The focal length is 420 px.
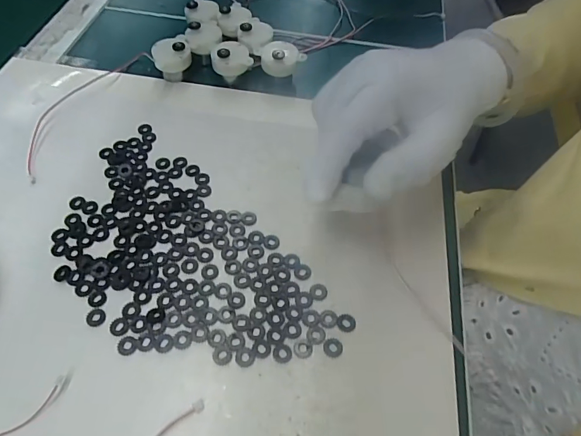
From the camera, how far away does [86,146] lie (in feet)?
1.003

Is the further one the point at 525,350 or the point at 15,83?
the point at 15,83

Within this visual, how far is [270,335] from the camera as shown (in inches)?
9.47

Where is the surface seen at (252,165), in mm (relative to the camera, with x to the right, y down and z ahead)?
(-29, -40, 308)

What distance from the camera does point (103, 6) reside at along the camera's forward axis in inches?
16.11

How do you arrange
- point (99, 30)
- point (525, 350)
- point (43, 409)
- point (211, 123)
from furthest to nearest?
point (99, 30), point (211, 123), point (525, 350), point (43, 409)

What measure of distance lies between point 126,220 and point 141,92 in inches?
5.14

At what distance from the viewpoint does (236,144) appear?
317 millimetres

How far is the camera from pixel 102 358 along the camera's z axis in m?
0.226

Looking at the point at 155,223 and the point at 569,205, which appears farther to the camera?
the point at 155,223

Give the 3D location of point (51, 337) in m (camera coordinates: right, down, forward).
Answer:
(-0.134, 0.067, 0.229)

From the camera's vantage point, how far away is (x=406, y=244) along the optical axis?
0.266m

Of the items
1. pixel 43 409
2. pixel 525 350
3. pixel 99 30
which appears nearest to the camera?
pixel 43 409

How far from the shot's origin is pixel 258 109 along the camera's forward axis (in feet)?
1.132

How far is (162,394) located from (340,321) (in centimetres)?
10.6

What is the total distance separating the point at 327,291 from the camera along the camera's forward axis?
0.256 metres

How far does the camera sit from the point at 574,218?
0.218m

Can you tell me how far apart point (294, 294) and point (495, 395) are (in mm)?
146

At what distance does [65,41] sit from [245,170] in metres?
0.233

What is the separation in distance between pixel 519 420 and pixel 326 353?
12.6 centimetres

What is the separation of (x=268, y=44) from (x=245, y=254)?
192mm

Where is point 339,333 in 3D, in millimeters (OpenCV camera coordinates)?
(27, 66, 242)
